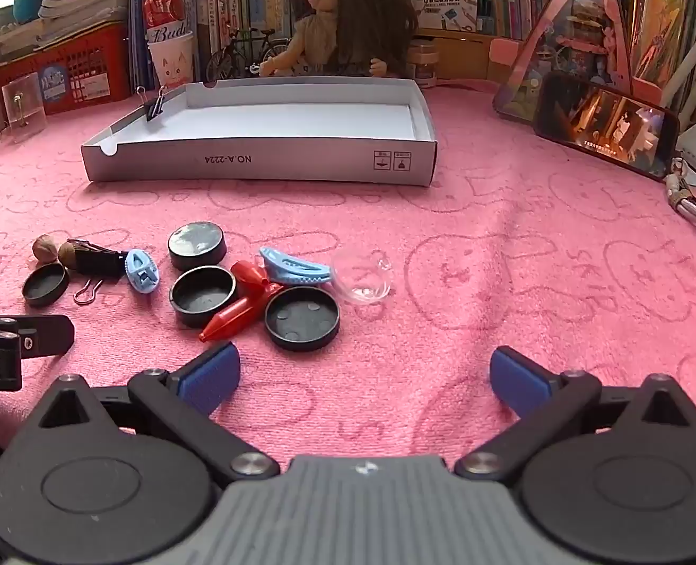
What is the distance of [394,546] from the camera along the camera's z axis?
0.042 meters

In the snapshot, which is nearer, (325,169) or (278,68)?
(325,169)

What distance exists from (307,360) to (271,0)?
64.4 centimetres

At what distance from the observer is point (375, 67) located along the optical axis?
0.454 metres

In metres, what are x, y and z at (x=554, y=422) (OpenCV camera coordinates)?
(0.040, 0.028, 0.066)

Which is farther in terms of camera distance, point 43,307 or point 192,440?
point 43,307

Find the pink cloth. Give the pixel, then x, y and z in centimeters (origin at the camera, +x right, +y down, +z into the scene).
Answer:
(506, 262), at (9.1, -1.1, 21.5)

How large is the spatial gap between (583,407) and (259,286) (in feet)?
0.477

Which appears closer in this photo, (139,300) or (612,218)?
(139,300)

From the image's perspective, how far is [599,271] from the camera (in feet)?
0.679

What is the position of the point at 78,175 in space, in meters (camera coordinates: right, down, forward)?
(-0.271, -0.100, 0.318)

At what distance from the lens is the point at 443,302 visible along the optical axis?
0.627 feet

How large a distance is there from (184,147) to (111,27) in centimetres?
49.4

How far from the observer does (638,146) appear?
0.324 meters

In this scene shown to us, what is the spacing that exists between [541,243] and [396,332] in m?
0.123

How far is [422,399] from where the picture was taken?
150 millimetres

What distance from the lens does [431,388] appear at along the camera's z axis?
6.05 inches

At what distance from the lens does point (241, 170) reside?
0.284 meters
